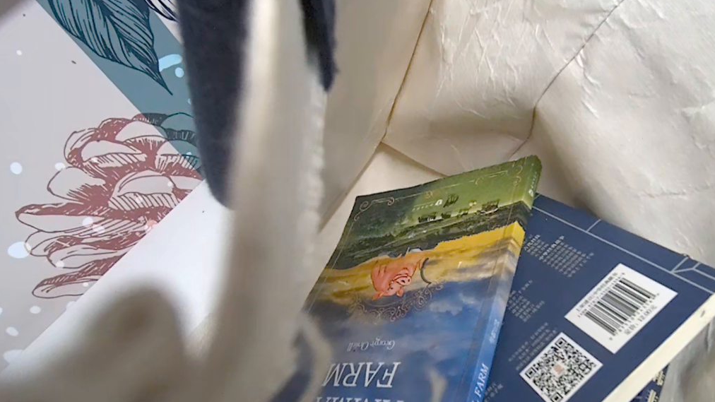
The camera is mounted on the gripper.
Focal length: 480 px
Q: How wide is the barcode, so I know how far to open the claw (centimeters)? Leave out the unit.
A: 3.4
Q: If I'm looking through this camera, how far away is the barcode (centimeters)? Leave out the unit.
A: 19.8
